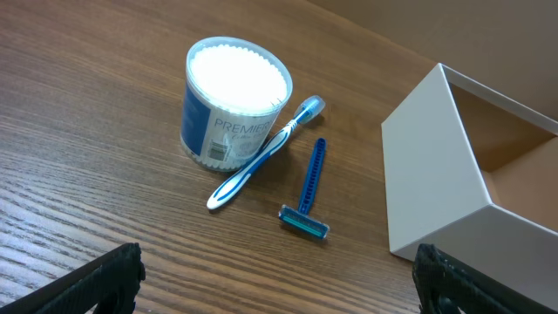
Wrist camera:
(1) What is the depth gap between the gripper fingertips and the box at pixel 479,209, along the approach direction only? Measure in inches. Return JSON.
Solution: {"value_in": 3.4}
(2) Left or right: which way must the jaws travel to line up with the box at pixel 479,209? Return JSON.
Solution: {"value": "right"}
